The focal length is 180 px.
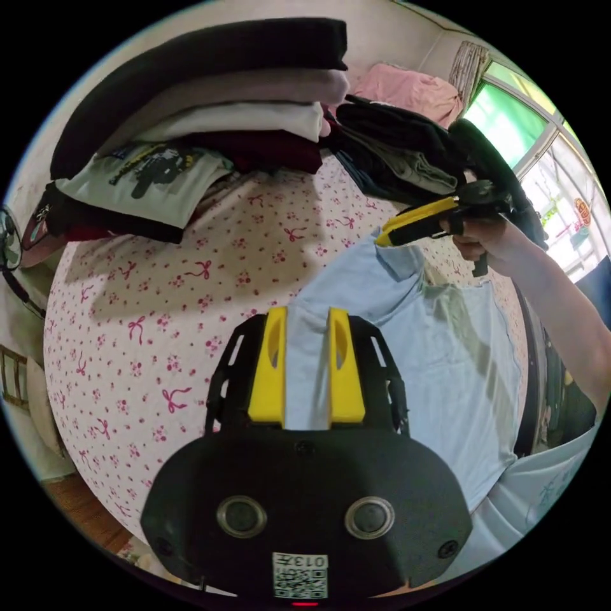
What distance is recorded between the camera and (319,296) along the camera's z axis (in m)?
0.206

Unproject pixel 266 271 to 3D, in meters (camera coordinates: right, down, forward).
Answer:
(-0.048, -0.046, 0.204)

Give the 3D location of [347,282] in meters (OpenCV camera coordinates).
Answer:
(0.048, -0.034, 0.214)

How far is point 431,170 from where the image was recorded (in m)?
0.267

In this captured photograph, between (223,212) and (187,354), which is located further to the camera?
(223,212)

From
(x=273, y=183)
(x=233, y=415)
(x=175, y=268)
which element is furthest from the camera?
(x=273, y=183)

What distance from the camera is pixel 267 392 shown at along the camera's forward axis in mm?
68

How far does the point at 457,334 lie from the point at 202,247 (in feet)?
1.333

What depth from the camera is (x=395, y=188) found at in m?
0.301

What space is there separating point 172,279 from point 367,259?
250mm

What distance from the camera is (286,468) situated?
40mm

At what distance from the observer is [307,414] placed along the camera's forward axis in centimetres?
15.9

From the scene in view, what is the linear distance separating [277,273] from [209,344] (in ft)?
0.356

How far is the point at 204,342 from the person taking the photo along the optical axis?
163 mm

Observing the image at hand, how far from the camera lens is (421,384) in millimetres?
193

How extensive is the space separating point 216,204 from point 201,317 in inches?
7.02

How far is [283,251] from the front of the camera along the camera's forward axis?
0.218m

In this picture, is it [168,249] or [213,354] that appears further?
[168,249]

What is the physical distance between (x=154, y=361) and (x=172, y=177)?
203mm

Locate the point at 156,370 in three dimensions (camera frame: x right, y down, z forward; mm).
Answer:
(-157, 62, 140)

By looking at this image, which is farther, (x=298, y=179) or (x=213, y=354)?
(x=298, y=179)

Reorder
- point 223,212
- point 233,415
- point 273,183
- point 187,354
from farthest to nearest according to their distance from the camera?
point 273,183
point 223,212
point 187,354
point 233,415

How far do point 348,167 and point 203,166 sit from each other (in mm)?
323
